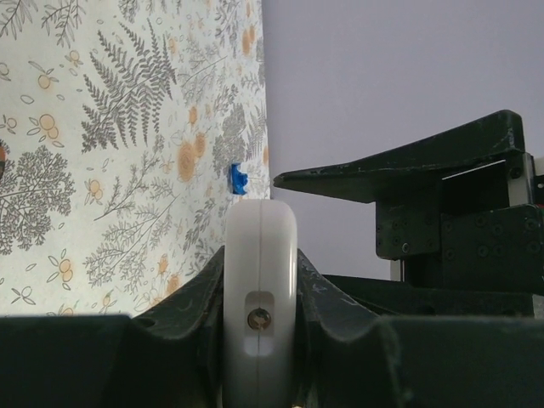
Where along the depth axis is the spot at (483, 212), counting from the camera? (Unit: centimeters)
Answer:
17.8 centimetres
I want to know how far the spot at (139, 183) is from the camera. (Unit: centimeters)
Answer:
32.8 centimetres
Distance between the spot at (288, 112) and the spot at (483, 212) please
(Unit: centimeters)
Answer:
62.5 centimetres
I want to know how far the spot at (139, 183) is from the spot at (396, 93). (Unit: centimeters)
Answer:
55.6 centimetres
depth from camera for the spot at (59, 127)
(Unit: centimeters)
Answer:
23.5 centimetres
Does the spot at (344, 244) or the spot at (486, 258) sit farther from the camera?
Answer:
the spot at (344, 244)
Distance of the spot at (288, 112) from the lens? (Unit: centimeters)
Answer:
76.8 centimetres
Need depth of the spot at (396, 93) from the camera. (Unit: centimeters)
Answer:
70.5 centimetres
